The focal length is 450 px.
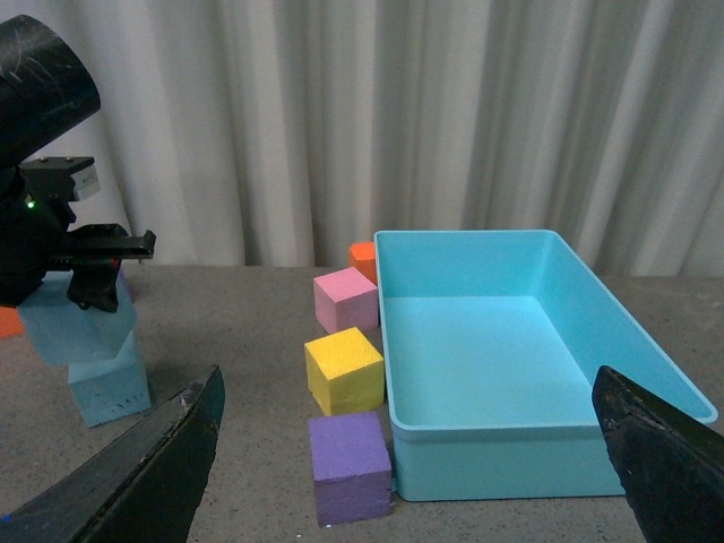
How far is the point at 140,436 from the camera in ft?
0.246

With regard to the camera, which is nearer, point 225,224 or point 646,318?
point 646,318

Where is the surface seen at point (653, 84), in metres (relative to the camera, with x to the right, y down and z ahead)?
(0.389, -0.258, 0.596)

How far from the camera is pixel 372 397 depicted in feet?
1.476

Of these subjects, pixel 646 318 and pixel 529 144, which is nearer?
pixel 646 318

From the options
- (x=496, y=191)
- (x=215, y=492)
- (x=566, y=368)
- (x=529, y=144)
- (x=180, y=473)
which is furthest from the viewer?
(x=496, y=191)

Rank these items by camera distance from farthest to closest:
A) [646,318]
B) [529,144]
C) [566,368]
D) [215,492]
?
1. [529,144]
2. [646,318]
3. [566,368]
4. [215,492]

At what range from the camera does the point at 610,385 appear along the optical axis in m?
0.094

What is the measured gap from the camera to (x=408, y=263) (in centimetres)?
61.7

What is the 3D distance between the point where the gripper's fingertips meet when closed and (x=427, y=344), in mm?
459

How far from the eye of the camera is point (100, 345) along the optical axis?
385 mm

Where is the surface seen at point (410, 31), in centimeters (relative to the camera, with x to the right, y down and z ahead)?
(6.3, -32.8, 59.7)

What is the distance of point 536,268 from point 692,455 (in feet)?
1.908

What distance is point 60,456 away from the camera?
411 millimetres

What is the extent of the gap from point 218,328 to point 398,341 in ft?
0.760

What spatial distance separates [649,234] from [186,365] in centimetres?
69.1

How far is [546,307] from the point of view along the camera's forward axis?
606 millimetres

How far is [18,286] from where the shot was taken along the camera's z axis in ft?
1.069

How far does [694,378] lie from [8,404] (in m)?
0.747

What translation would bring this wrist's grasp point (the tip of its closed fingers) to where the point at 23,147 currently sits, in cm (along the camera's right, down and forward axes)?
(-19.9, -9.5, 15.1)

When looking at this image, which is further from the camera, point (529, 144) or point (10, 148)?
point (529, 144)

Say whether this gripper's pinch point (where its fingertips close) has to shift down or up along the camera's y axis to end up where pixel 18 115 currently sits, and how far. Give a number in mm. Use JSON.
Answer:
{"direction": "up", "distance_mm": 110}

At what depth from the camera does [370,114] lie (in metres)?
0.622

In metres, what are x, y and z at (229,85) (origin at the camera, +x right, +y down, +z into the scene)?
(-0.184, -0.265, 0.619)

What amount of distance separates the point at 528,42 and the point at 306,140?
0.331 meters

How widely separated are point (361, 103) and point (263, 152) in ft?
0.511

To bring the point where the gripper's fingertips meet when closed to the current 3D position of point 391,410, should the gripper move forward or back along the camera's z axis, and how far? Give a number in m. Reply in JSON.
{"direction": "forward", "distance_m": 0.228}
